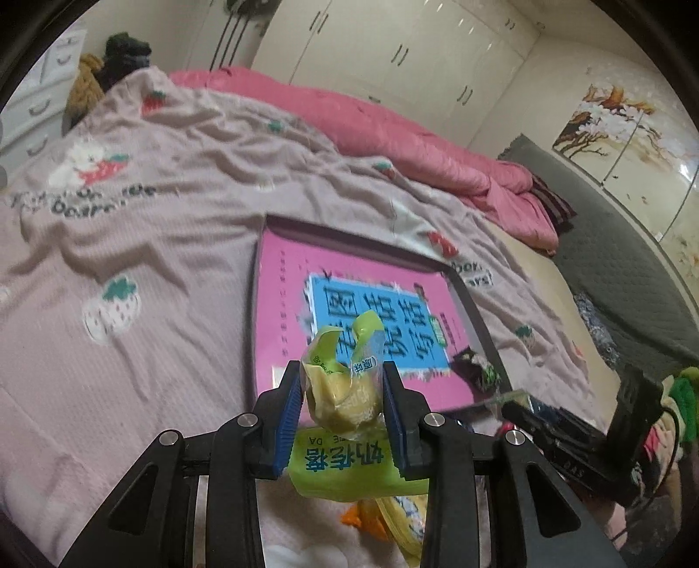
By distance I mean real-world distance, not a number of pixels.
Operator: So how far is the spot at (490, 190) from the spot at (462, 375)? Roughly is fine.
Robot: 95 centimetres.
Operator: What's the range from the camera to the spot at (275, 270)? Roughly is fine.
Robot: 27 centimetres.
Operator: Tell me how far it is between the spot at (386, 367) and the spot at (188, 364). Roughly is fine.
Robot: 15 centimetres.
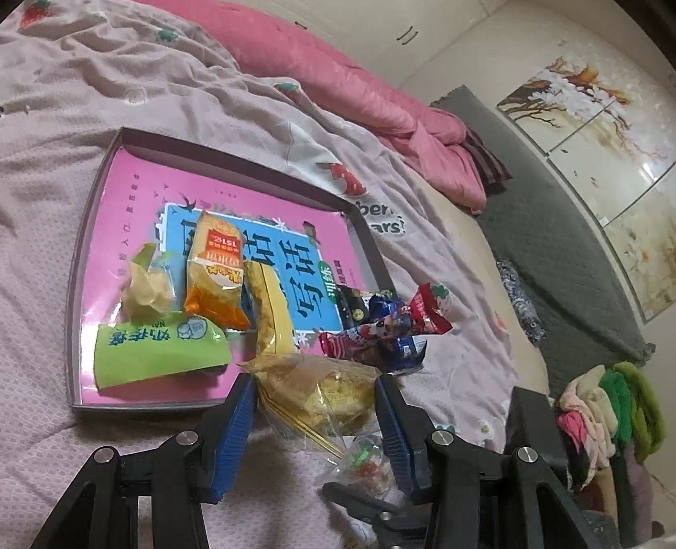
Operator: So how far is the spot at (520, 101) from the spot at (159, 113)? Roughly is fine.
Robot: 237 centimetres.
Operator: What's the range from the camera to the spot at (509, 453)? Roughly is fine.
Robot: 14 centimetres.
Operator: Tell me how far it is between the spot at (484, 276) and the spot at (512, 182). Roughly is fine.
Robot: 96 centimetres.
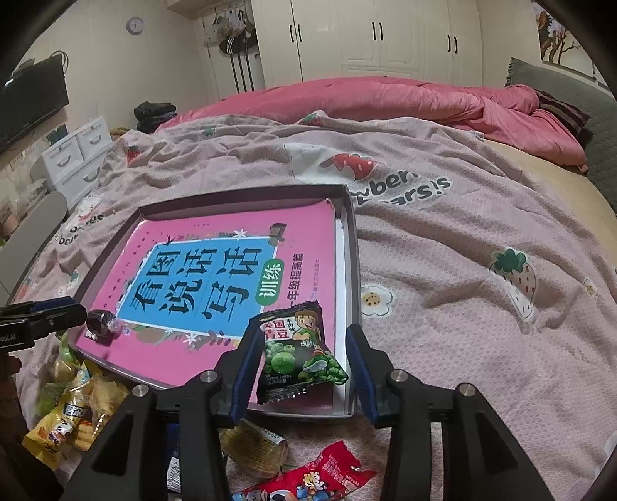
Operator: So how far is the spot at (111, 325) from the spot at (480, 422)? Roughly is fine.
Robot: 27 centimetres.
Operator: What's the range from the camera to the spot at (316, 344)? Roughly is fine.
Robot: 13 centimetres.
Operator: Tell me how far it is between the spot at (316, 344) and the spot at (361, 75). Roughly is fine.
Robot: 260 centimetres.
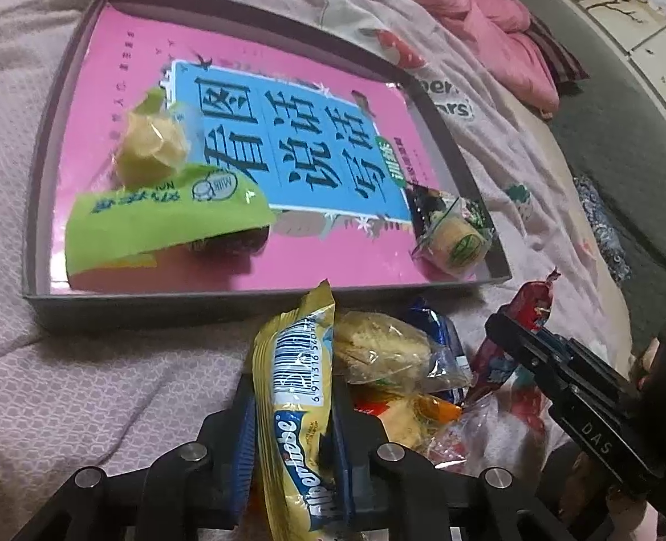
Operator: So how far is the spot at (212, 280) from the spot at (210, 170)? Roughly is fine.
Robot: 5 centimetres.
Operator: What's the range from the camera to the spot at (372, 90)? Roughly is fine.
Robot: 30 centimetres.
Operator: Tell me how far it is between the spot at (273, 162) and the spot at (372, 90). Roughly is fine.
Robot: 17 centimetres.
